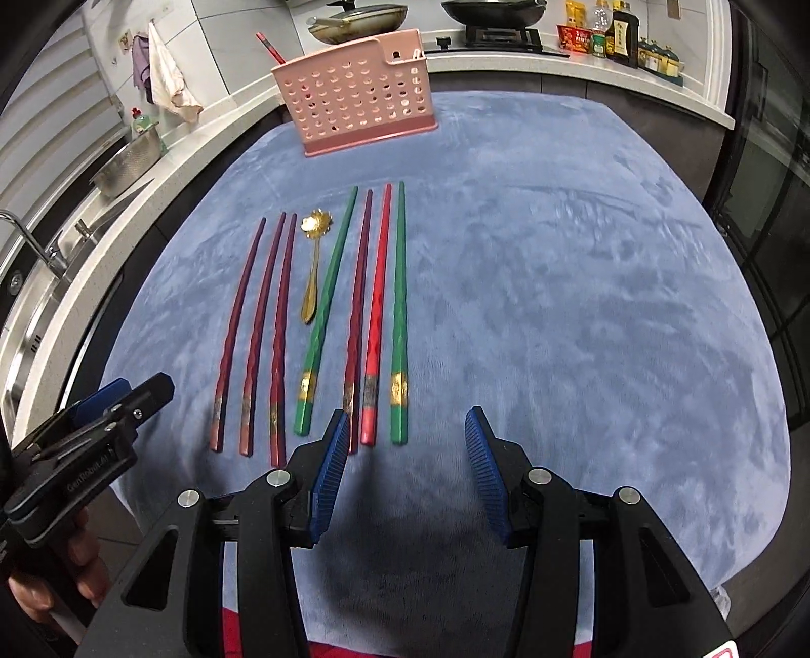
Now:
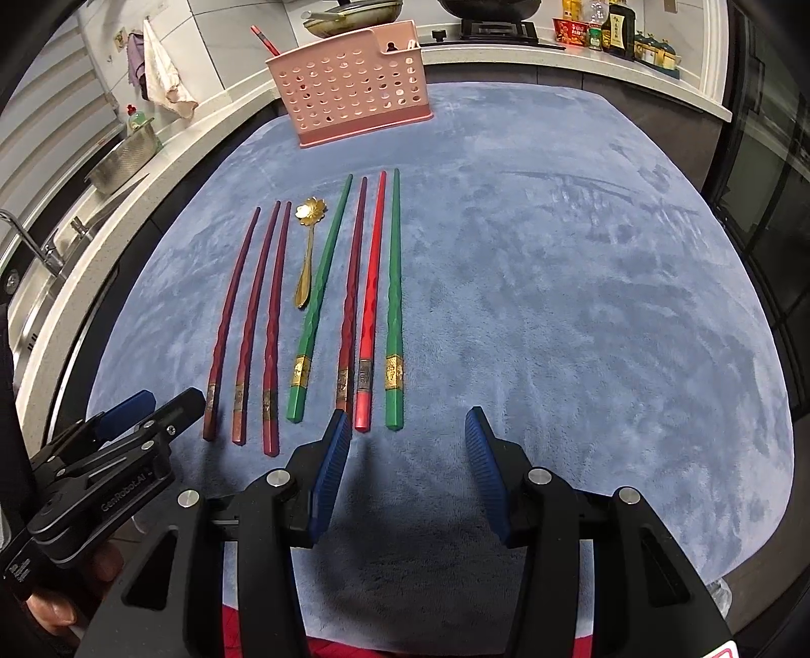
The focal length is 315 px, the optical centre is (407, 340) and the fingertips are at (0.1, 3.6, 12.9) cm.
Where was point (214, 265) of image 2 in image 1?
[220, 276]
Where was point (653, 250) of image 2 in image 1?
[655, 266]
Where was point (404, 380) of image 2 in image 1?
[408, 397]
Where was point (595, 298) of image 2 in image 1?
[596, 315]
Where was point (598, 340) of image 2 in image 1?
[598, 357]
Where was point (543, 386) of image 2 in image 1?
[544, 403]
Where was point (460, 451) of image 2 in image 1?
[462, 466]
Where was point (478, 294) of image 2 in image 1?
[481, 312]
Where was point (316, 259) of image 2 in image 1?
[322, 273]
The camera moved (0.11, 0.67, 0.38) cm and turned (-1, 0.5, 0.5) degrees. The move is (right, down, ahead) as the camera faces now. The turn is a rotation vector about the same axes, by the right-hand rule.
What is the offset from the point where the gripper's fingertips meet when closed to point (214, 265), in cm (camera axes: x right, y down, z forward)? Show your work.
Match in image 1: (220, 276)
Lens distortion: too large to triangulate
Depth ≈ 25.8 cm
Right of the camera ≈ -18.7 cm
Down from the camera ≈ -7.2 cm
Offset = (right, down, depth) - fingertips = (-18.7, -7.2, 25.8) - (0.1, 3.6, 12.9) = (-18.8, -10.8, 12.9) cm
Would closing now pinch that exact spot? no
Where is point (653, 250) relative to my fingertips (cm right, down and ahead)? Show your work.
Match in image 1: (655, 266)
Lens distortion: too large to triangulate
Depth ≈ 17.8 cm
Right of the camera ≈ 18.8 cm
Down from the camera ≈ -6.8 cm
Offset = (right, down, depth) - fingertips = (18.8, -6.8, 17.8) - (0.1, 3.6, 12.9) = (18.7, -10.4, 4.9) cm
Would closing now pinch that exact spot? no
